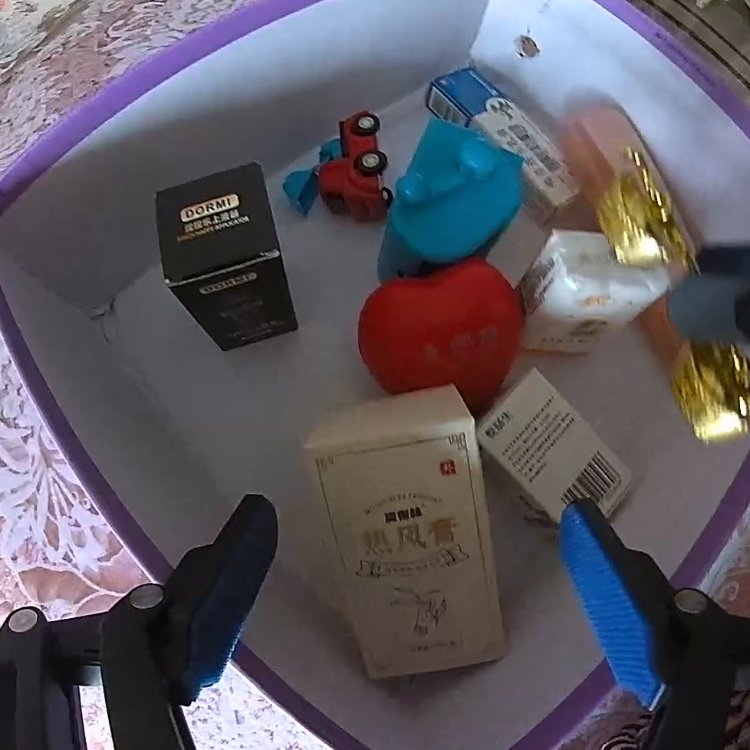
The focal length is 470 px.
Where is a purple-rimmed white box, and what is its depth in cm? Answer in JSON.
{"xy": [241, 64], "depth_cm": 15.0}
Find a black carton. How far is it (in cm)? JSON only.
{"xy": [229, 255], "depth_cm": 13.4}
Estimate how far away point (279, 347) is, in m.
0.216
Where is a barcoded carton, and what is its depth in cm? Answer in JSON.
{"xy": [551, 455], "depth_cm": 18.3}
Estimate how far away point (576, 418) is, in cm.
18.9
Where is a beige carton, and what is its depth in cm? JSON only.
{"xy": [409, 539], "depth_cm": 14.0}
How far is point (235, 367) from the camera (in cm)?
21.1
